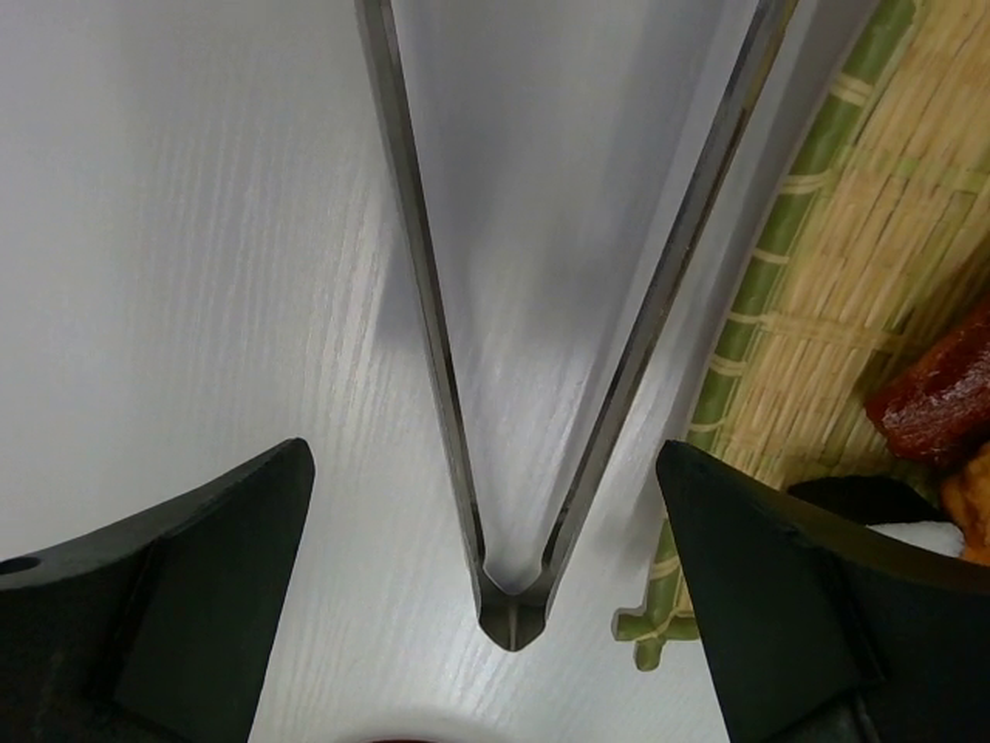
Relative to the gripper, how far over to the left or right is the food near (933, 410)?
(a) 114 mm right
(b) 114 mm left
(a)
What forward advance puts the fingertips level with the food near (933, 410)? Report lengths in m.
0.011 m.
